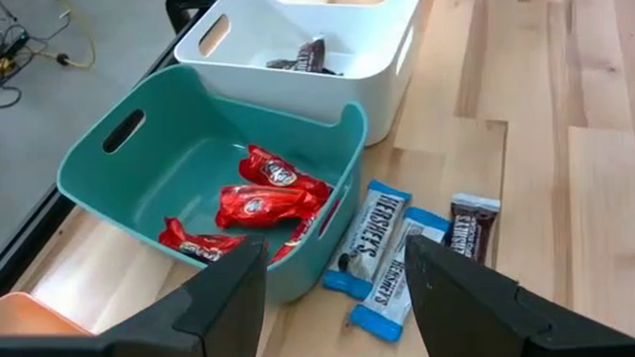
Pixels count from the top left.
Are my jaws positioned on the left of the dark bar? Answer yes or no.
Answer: yes
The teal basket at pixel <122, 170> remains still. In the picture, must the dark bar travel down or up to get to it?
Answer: up
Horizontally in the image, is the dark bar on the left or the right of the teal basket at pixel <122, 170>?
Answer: right
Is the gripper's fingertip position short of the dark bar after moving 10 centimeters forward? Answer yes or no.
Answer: yes
